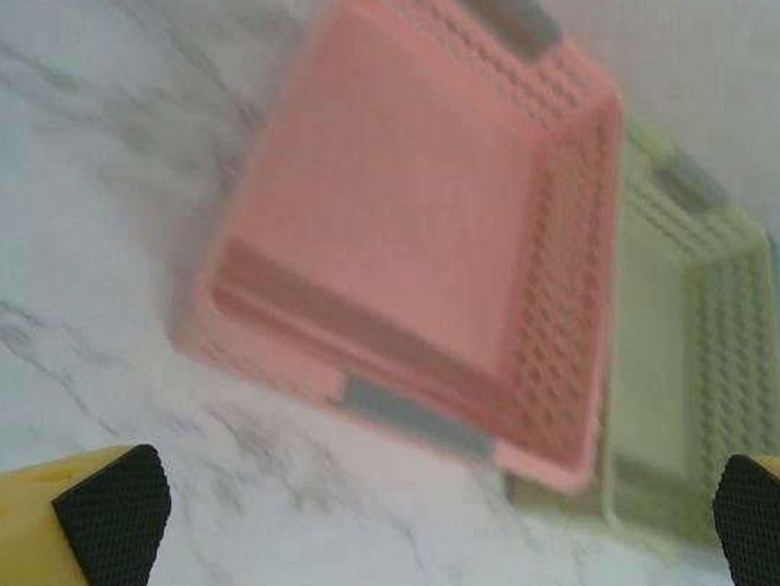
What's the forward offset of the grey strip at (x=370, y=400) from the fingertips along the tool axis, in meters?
0.106 meters
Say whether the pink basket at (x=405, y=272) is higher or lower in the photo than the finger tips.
higher
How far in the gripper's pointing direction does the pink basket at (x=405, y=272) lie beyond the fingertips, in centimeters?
24.5 centimeters
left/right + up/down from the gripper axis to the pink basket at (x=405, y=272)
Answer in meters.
left: 0.025 meters and down: 0.079 meters
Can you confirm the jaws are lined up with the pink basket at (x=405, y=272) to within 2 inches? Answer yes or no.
no
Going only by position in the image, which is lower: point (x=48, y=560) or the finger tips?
point (x=48, y=560)
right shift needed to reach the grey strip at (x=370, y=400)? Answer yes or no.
no
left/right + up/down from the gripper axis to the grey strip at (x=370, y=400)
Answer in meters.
left: 0.029 meters and down: 0.068 meters
